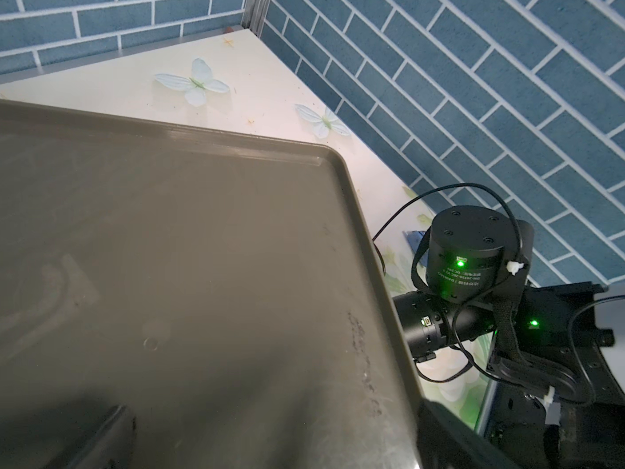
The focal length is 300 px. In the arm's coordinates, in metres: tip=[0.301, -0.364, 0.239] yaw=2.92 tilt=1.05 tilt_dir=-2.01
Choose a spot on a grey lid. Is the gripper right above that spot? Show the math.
Grey lid: pixel (95, 261)
Going straight down, the gripper lands at: (255, 411)
Error right in the picture ≈ -0.067 m
Error up in the picture ≈ 0.047 m
Picture right, in the arm's axes = (cos(yaw), sin(yaw)) = (cos(2.92), sin(2.92)) = (-0.976, 0.220)
Picture up, in the arm's axes = (-sin(yaw), cos(yaw)) = (-0.220, -0.976)
Move = error right * picture right + error up * picture up = -0.067 * (-0.976, 0.220) + 0.047 * (-0.220, -0.976) = (0.055, -0.061) m
New position = tip + move = (0.301, -0.364) + (0.055, -0.061) = (0.356, -0.425) m
Distance to move = sqrt(0.055^2 + (-0.061)^2) = 0.082 m
Lined up (within 0.02 m)? 0.082 >= 0.02, so no
